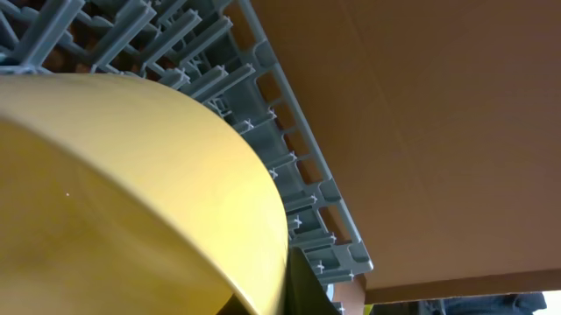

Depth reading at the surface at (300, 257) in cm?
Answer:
8.2
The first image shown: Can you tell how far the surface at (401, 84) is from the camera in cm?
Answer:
37.9
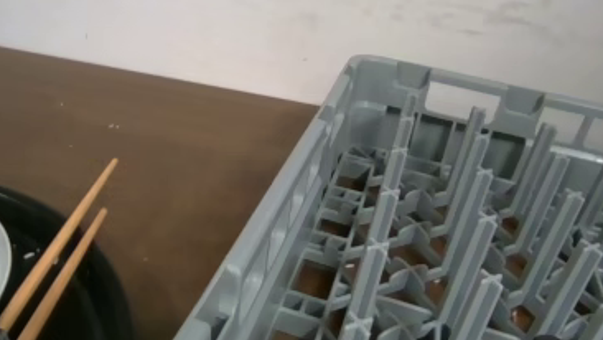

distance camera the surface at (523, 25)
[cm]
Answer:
56.5
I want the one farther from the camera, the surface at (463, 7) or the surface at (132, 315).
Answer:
surface at (463, 7)
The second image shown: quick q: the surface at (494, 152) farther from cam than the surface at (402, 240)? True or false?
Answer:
true
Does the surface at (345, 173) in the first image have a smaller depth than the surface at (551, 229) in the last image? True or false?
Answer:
false
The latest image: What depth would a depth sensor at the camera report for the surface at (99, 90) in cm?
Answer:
58.4
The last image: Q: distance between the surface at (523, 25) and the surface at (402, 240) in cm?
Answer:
30.0
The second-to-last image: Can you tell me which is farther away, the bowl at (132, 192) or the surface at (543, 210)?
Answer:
surface at (543, 210)
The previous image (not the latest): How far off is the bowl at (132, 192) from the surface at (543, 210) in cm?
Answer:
55.6
